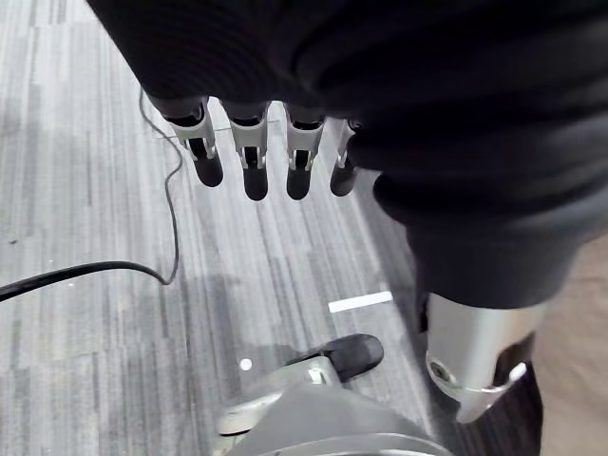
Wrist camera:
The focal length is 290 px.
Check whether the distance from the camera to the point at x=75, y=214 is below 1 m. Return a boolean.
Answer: true
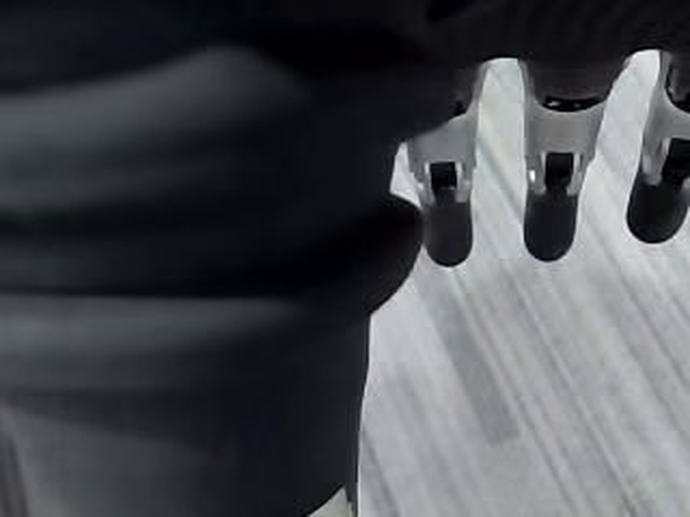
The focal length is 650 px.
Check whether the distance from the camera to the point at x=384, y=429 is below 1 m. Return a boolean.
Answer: true
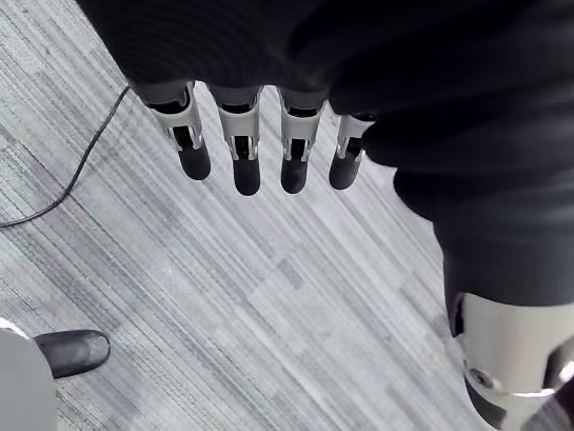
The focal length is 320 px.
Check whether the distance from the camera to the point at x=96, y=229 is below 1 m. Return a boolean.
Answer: true
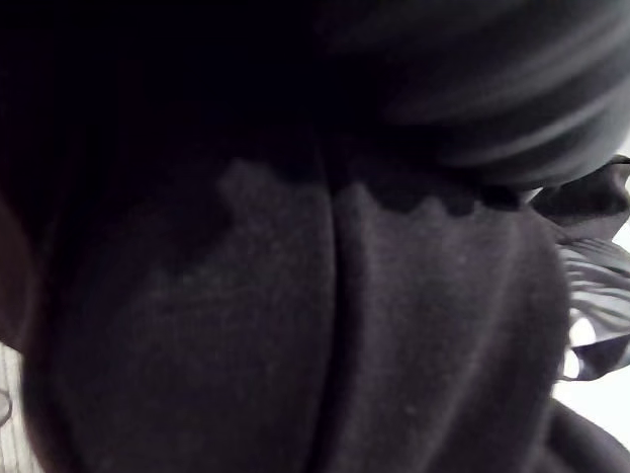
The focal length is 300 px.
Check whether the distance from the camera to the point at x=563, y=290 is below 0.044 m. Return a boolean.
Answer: false
